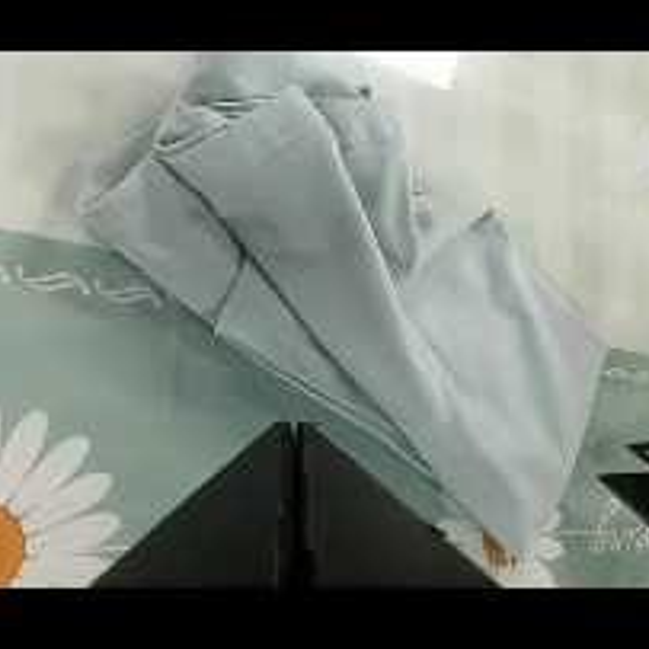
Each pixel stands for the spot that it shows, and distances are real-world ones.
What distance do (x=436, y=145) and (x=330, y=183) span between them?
93 millimetres

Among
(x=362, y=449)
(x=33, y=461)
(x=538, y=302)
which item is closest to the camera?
(x=33, y=461)

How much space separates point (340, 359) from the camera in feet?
1.369

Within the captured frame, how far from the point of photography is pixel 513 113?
0.534 m

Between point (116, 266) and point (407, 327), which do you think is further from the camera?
point (407, 327)

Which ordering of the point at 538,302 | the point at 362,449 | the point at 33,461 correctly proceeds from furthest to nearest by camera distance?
the point at 538,302 → the point at 362,449 → the point at 33,461

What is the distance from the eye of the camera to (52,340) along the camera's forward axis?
326 mm

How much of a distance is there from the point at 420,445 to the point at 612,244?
25.4 centimetres

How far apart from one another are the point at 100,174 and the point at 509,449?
0.985 feet

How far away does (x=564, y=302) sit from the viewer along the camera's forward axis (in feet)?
1.781

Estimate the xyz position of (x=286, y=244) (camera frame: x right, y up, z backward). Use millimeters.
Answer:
(-20, 42, -406)

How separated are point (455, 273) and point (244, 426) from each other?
180mm

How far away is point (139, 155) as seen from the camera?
0.361 m

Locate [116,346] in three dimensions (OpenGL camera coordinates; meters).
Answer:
(-0.093, -0.010, -0.343)

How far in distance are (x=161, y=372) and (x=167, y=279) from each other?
0.044m

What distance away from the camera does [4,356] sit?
31.3cm

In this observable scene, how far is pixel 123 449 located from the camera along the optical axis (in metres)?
0.339

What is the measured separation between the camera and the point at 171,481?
0.350m

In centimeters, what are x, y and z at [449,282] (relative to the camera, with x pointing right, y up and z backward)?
(7.7, 2.6, -47.7)

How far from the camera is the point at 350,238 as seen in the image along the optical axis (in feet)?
1.419

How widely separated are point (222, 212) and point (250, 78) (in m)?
0.078

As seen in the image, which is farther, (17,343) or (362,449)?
(362,449)
